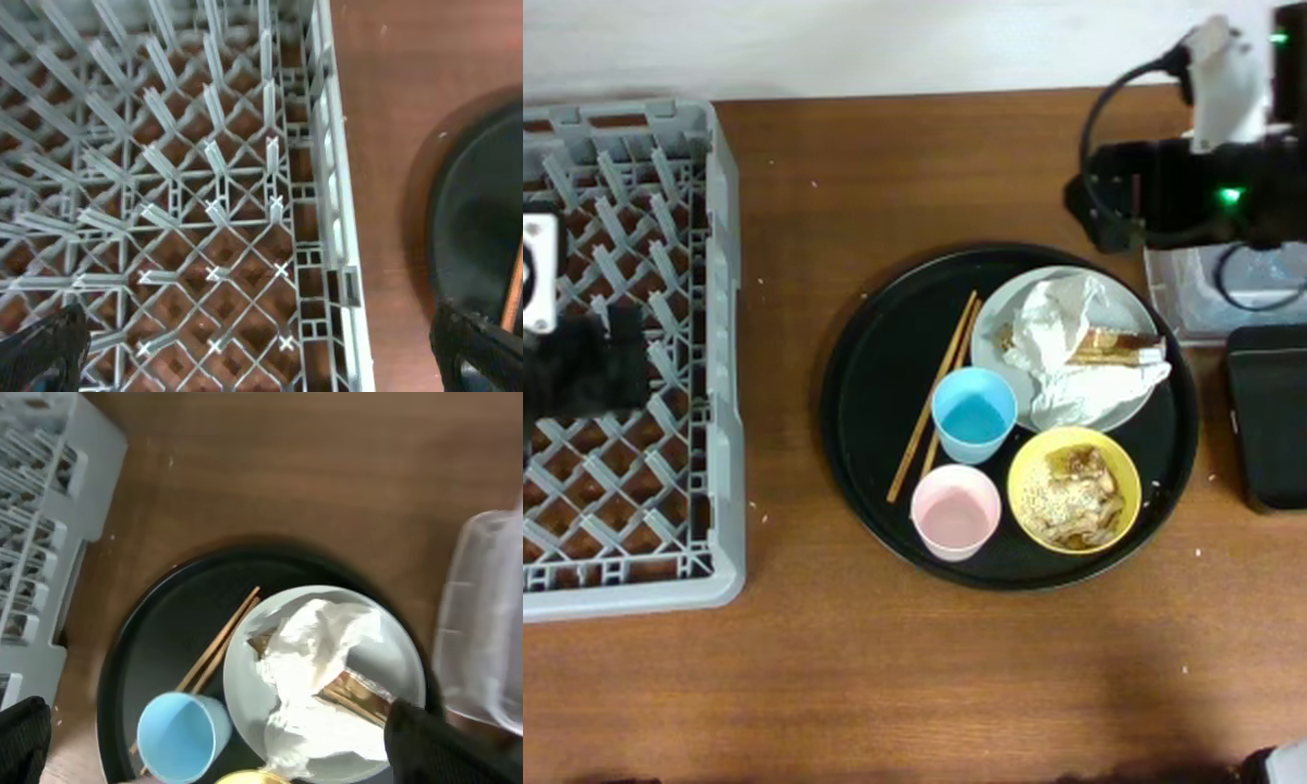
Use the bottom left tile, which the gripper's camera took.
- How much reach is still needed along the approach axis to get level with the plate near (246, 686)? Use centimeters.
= 23.0
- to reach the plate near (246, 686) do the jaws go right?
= yes
